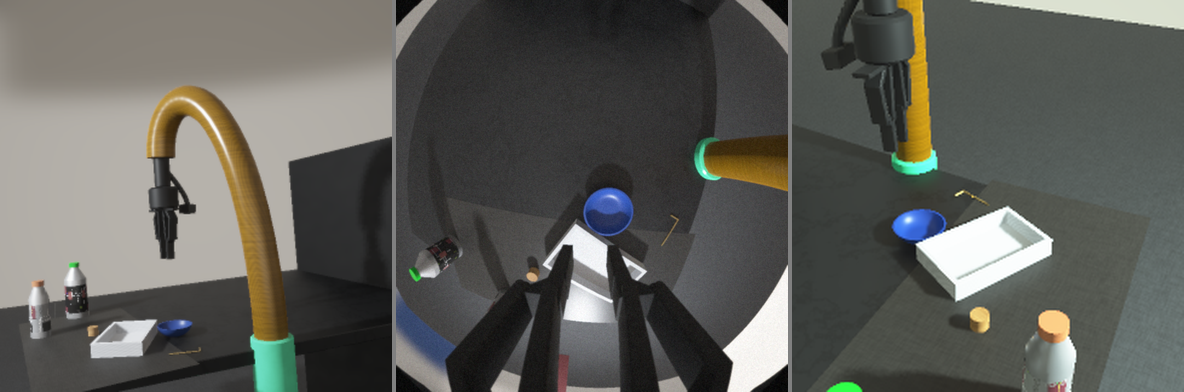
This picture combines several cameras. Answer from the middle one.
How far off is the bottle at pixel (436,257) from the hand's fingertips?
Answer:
Around 37.1 centimeters to the bottle at pixel (436,257).
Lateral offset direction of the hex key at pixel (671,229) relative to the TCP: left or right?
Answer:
It's right for the hex key at pixel (671,229).
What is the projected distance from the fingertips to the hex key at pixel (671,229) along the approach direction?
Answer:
18.0 centimeters in the pointing direction.
